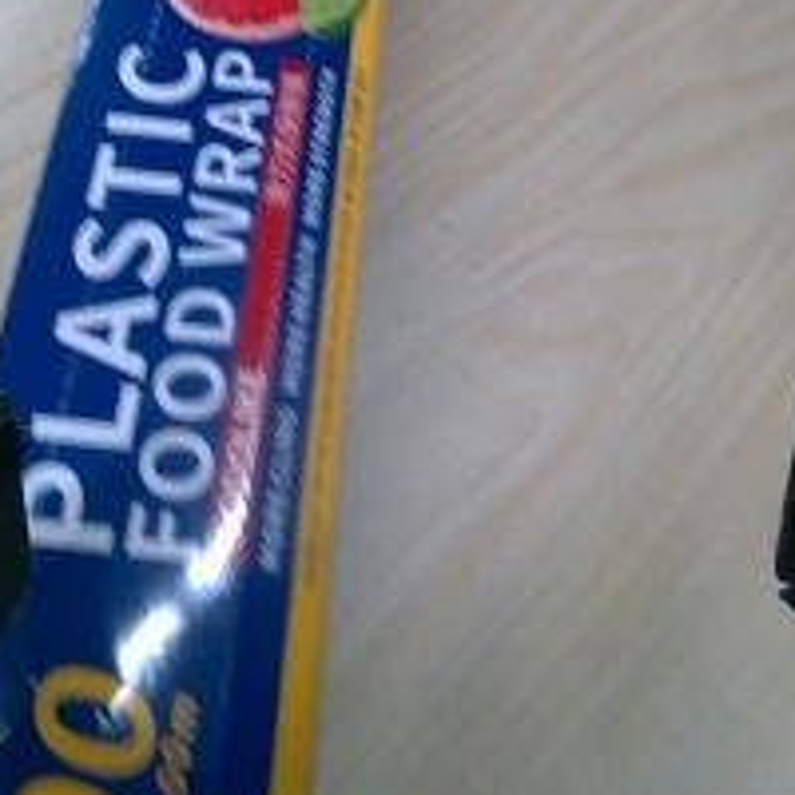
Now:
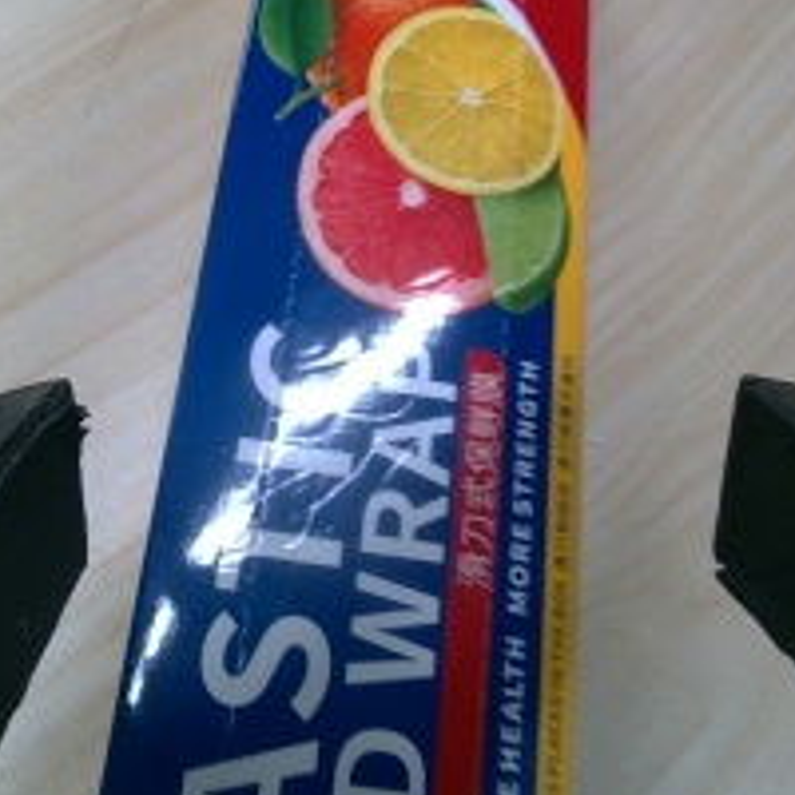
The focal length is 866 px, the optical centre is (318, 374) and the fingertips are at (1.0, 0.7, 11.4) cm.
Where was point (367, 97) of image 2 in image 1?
out of view
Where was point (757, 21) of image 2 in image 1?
out of view
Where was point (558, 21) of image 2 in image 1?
out of view
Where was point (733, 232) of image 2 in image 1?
[569, 73]
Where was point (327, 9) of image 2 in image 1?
out of view
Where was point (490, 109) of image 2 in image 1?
out of view
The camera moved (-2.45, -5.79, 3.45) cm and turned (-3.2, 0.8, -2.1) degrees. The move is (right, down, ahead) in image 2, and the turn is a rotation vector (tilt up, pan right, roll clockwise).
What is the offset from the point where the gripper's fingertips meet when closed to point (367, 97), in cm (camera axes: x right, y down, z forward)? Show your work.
Match in image 1: out of view, so can't triangulate
Depth ≈ 11.9 cm
Right of the camera = (x − centre x) × depth ÷ focal length = (367 − 318) × 11.9 ÷ 866 = 0.7 cm
Down from the camera = (y − centre y) × depth ÷ focal length = (97 − 374) × 11.9 ÷ 866 = -3.8 cm
From the fingertips = (right, down, depth) − fingertips = (0.7, -3.8, 11.9) − (1.0, 0.7, 11.4) = (-0.3, -4.5, 0.5) cm
Between the fingers? no
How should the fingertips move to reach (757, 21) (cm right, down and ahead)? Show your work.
Match in image 1: out of view, so can't triangulate
Depth ≈ 20.8 cm
Right of the camera = (x − centre x) × depth ÷ focal length = (757 − 318) × 20.8 ÷ 866 = 10.5 cm
Down from the camera = (y − centre y) × depth ÷ focal length = (21 − 374) × 20.8 ÷ 866 = -8.5 cm
From the fingertips = (right, down, depth) − fingertips = (10.5, -8.5, 20.8) − (1.0, 0.7, 11.4) = (9.5, -9.2, 9.4) cm
Between the fingers? no
